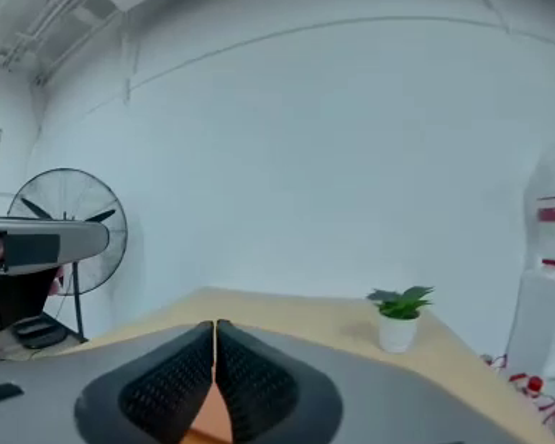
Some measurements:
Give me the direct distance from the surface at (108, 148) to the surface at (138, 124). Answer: 12.5 inches
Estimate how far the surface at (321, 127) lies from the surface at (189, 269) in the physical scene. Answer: 36.4 inches
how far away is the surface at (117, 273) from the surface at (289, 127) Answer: 52.4 inches
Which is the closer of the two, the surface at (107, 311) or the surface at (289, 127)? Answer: the surface at (289, 127)
